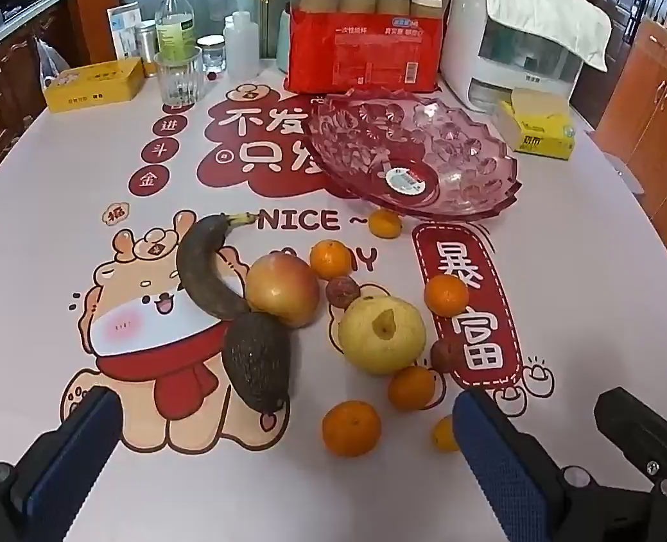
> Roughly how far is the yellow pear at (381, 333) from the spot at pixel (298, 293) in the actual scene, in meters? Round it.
0.07 m
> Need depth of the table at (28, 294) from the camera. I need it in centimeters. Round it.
33 cm
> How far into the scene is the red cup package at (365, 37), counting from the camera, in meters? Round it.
0.56 m
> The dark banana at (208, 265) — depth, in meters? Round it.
0.36 m
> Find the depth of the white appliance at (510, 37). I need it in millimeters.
542 mm
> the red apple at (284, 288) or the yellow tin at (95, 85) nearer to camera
the red apple
